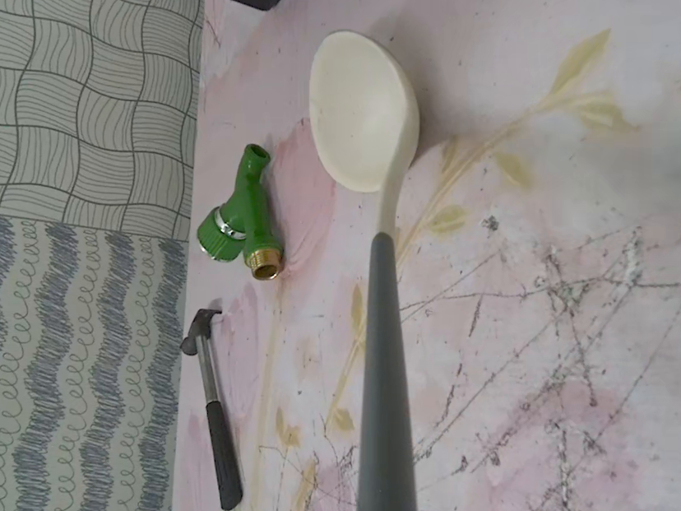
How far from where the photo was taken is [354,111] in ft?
0.94

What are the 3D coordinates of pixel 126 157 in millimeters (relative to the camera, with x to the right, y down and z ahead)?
(-238, -104, 637)

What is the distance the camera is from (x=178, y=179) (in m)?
0.67

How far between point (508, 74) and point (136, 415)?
52.0 cm

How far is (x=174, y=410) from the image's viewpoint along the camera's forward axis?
62.7cm

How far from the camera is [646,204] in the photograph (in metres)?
0.18

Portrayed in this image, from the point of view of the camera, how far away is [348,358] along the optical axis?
0.32 m

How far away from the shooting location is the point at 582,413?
0.19 metres

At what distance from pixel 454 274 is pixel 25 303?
0.47m

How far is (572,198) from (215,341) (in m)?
0.37

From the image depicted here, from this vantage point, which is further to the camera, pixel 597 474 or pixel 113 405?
pixel 113 405

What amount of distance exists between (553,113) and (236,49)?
399 millimetres

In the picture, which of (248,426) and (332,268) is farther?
(248,426)

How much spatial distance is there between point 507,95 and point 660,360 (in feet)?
0.40

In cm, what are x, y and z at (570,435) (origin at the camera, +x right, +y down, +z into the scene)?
(8.3, 6.0, 19.5)

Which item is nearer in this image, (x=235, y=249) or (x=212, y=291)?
(x=235, y=249)

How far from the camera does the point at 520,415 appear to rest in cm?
21.6

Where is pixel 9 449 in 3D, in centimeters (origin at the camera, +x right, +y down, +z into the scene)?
(-30.4, 16.6, 54.2)

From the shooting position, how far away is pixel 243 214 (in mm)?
424

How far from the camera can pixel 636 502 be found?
173 mm

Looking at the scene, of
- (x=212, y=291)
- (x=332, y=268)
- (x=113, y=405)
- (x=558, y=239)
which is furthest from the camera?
(x=113, y=405)

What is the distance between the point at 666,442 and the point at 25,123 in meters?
0.62

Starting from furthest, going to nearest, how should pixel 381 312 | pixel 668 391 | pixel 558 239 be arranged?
pixel 558 239 → pixel 668 391 → pixel 381 312
